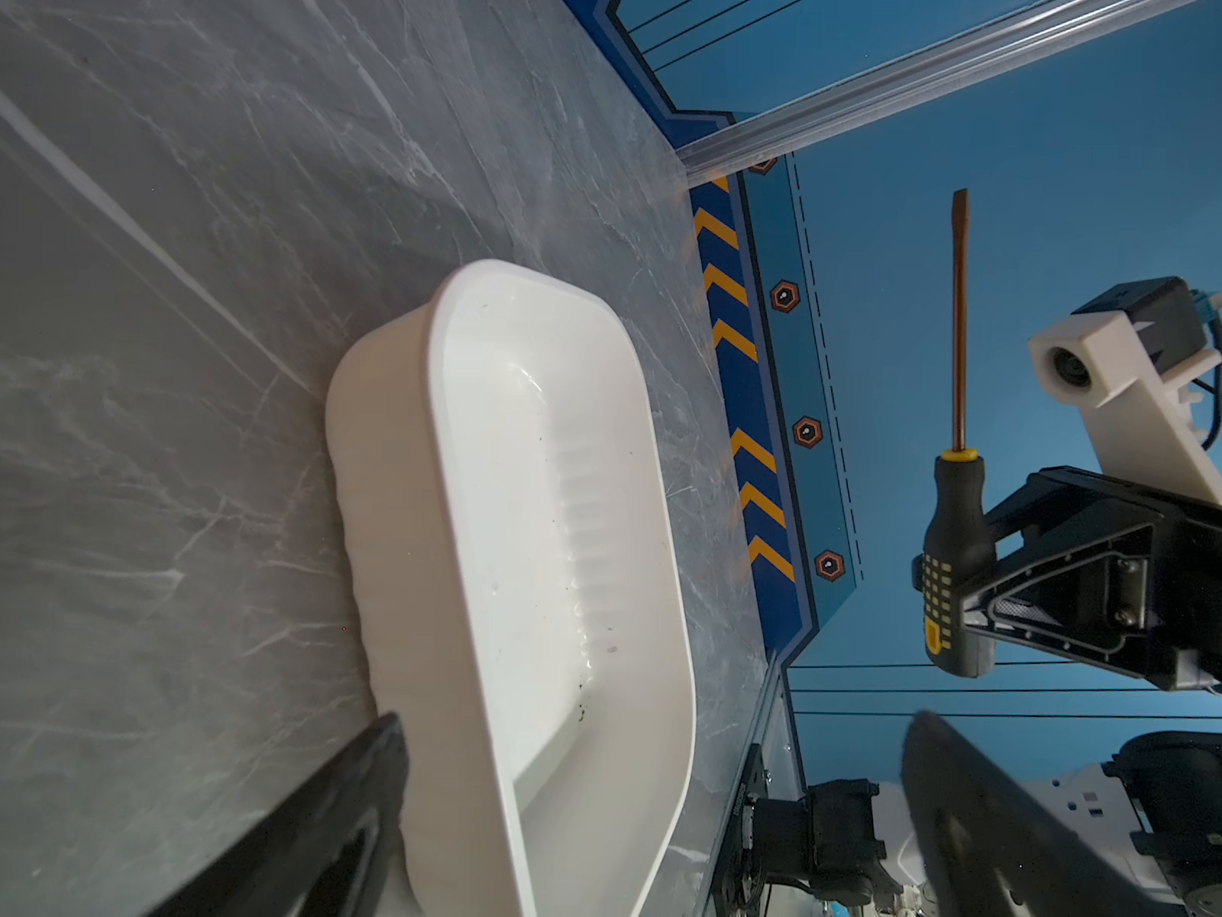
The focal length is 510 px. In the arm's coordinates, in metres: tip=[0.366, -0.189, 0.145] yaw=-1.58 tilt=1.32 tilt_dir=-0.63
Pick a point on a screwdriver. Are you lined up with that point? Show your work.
Screwdriver: pixel (953, 524)
Spot straight below the gripper: (213, 739)
Offset right in the picture ≈ 0.145 m
Offset up in the picture ≈ 0.072 m
Picture right, in the arm's axes = (cos(yaw), sin(yaw)) = (cos(-1.58), sin(-1.58)) = (-0.009, -1.000)
Picture up, in the arm's axes = (-sin(yaw), cos(yaw)) = (1.000, -0.009)
Move = offset right * picture right + offset up * picture up = 0.145 * (-0.009, -1.000) + 0.072 * (1.000, -0.009) = (0.071, -0.146) m
New position = tip + move = (0.366, -0.189) + (0.071, -0.146) = (0.437, -0.335) m
Distance to move = sqrt(0.071^2 + (-0.146)^2) = 0.162 m
Lined up (within 0.02 m)? 0.162 >= 0.02, so no
